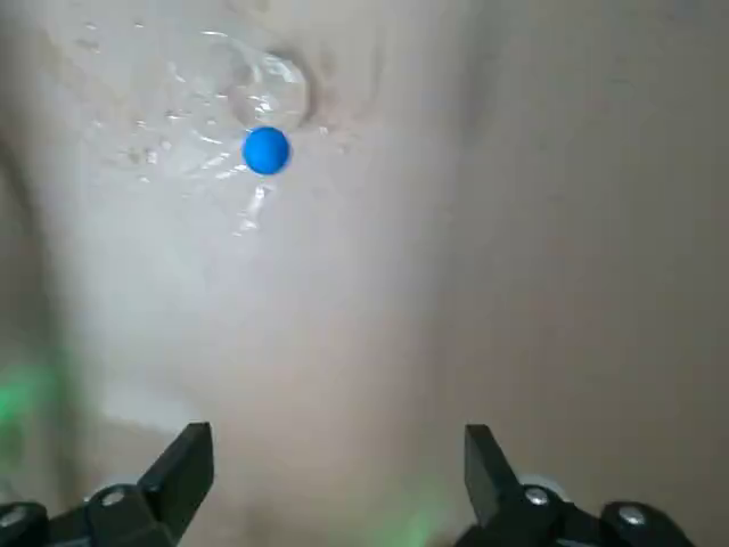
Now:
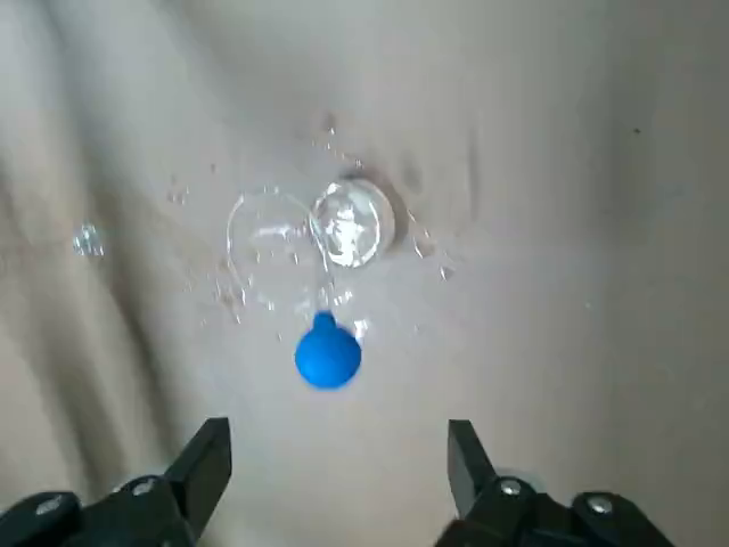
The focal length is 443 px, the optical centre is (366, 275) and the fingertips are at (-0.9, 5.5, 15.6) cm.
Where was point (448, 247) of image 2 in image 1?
[349, 127]
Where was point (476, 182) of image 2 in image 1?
[378, 77]
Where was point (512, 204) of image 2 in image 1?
[401, 98]
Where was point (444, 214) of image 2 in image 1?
[350, 99]
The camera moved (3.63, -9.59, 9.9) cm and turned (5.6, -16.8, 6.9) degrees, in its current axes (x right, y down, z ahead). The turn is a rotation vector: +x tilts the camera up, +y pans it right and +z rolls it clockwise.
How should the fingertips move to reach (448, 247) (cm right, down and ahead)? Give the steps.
Same point in image 1: (349, 127)
Lens distortion: small
Corrected for the turn = (349, 127) rotated by (-5.6, 16.8, -6.9) degrees = (464, 166)
Parallax in y = 166 - 247 = -81 px
Pixels from centre = 166 - 275 = -109 px
Depth = (focal length × move down - pixels from centre × move ahead) / parallax = (443 × (-9.59) - (-109) × 9.9) / (-81) = (-4248.37 - (-1079.1)) / (-81) = -3169.27 / (-81) = 39.1 cm
Right of the camera = (x - centre x) × depth / focal length = (448 - 366) × 39.1 / 443 = 7.2 cm
Down from the camera = (y - centre y) × depth / focal length = (247 - 275) × 39.1 / 443 = -2.5 cm
Offset = (right, down, depth) - fingertips = (7.2, -2.5, 39.1) - (-0.9, 5.5, 15.6) = (8.1, -8.0, 23.5) cm
Between the fingers? no
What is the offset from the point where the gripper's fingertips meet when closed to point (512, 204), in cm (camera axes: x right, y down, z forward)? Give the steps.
Same point in image 1: (401, 98)
Lens distortion: small
Corrected for the turn = (401, 98) rotated by (-5.6, 16.8, -6.9) degrees = (515, 127)
Parallax in y = 127 - 204 = -77 px
Pixels from centre = 127 - 275 = -148 px
Depth = (focal length × move down - pixels from centre × move ahead) / parallax = (443 × (-9.59) - (-148) × 9.9) / (-77) = (-4248.37 - (-1465.2)) / (-77) = -2783.17 / (-77) = 36.1 cm
Right of the camera = (x - centre x) × depth / focal length = (512 - 366) × 36.1 / 443 = 11.9 cm
Down from the camera = (y - centre y) × depth / focal length = (204 - 275) × 36.1 / 443 = -5.8 cm
Offset = (right, down, depth) - fingertips = (11.9, -5.8, 36.1) - (-0.9, 5.5, 15.6) = (12.8, -11.3, 20.5) cm
Between the fingers? no
